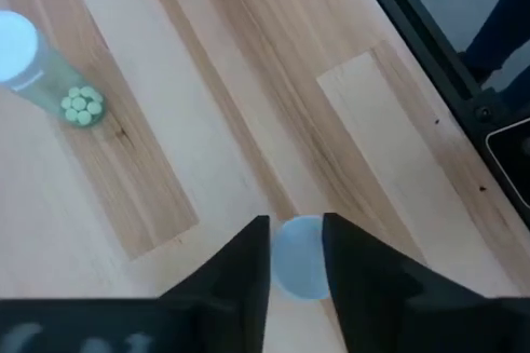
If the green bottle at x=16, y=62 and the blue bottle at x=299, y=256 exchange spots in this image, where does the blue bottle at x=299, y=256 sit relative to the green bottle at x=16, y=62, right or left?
left
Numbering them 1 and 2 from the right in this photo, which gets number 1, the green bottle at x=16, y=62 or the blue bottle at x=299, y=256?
the blue bottle
